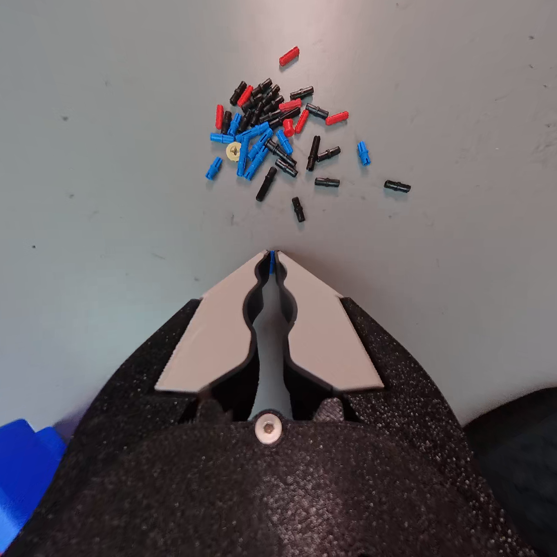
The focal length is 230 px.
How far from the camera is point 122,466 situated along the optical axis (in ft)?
0.15

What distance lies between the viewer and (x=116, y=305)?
0.16 metres

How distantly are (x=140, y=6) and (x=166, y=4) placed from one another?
0.060 feet

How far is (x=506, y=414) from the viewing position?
0.14 m

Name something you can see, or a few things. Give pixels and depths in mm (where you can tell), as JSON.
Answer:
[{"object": "grey table", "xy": [90, 120], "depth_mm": 164}, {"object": "small blue pin", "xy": [272, 262]}]

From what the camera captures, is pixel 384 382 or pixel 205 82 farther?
pixel 205 82

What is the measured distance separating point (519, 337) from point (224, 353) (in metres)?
0.19

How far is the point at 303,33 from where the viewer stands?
16.5 cm

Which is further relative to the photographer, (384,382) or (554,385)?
(554,385)

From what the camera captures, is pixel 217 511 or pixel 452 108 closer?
pixel 217 511

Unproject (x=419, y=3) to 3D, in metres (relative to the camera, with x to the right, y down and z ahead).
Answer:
(0.099, -0.194, 0.165)

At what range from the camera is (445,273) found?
15.6 cm

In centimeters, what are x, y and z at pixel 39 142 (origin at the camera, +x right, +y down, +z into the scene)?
(-16.7, -9.5, 16.3)

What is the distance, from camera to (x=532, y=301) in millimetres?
153

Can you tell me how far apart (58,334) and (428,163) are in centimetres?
27.5

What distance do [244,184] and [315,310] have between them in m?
0.11

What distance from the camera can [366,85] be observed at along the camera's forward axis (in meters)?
0.16

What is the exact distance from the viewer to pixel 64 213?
16.1 cm
